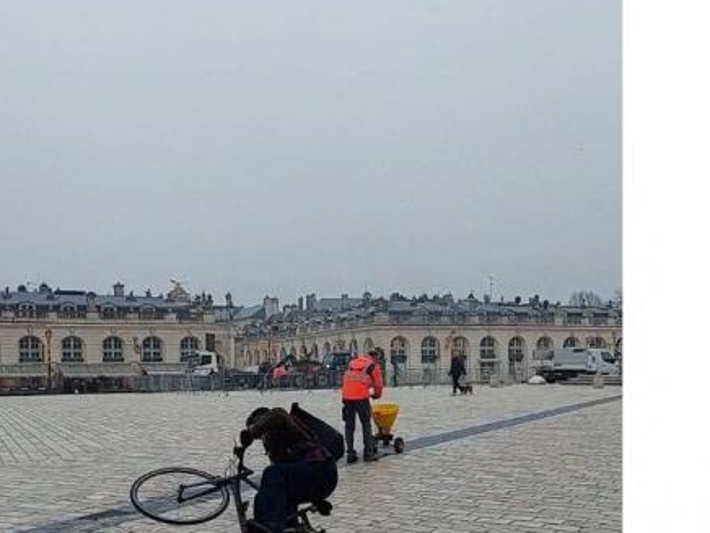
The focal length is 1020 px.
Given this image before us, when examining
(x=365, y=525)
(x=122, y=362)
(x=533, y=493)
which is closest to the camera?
(x=365, y=525)

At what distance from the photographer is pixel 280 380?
44.3 metres

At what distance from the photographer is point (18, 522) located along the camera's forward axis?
311 inches

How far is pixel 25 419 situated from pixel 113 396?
49.8 ft

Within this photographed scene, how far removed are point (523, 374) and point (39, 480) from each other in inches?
1990

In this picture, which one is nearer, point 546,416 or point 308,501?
point 308,501

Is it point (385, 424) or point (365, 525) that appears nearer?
point (365, 525)

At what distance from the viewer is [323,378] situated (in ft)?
149

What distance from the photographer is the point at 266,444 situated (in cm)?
615

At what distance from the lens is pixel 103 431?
17.7m

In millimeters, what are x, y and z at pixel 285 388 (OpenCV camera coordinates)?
(-3032, 5356, 44485)

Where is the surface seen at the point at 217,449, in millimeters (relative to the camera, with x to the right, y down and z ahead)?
(-1924, 2555, 14149)

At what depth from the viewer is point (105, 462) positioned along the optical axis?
40.2ft

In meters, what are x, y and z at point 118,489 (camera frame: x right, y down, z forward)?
(-2.27, 2.14, 9.63)

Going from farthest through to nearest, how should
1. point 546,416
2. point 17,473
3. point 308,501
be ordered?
1. point 546,416
2. point 17,473
3. point 308,501

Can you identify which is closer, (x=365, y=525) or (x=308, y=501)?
(x=308, y=501)

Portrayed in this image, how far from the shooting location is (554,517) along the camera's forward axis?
820 centimetres

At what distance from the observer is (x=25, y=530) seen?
24.7 ft

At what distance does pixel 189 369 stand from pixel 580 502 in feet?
177

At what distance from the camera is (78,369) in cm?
6573

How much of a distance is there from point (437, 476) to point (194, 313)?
6963cm

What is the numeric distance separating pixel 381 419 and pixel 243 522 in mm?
7249

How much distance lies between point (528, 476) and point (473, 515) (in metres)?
2.56
